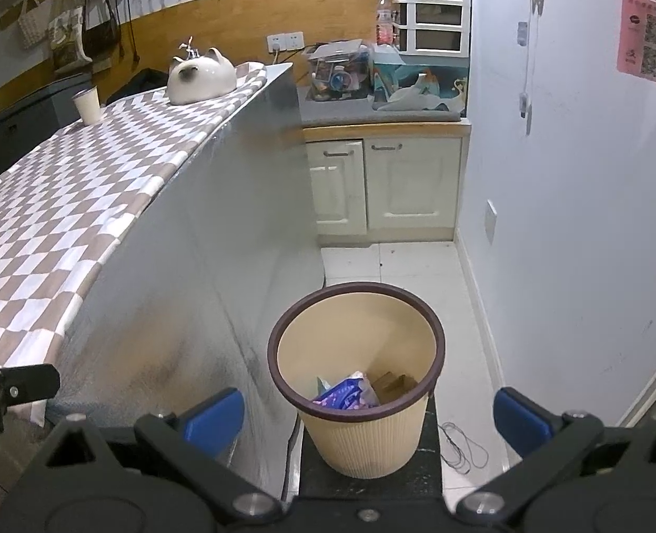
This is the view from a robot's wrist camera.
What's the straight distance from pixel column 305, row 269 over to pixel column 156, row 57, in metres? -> Approx. 1.447 metres
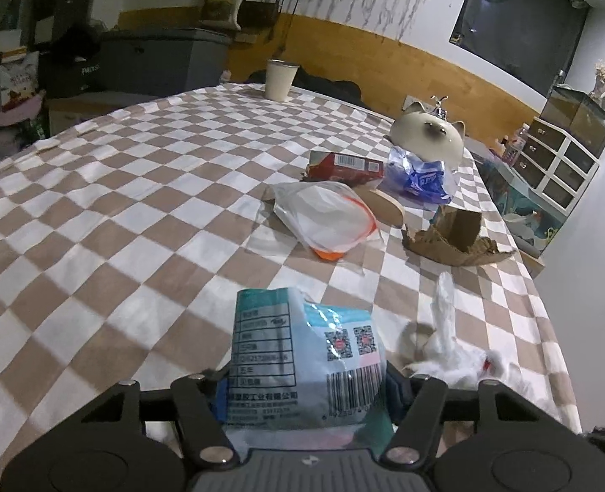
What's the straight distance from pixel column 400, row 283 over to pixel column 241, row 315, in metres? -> Approx. 0.188 metres
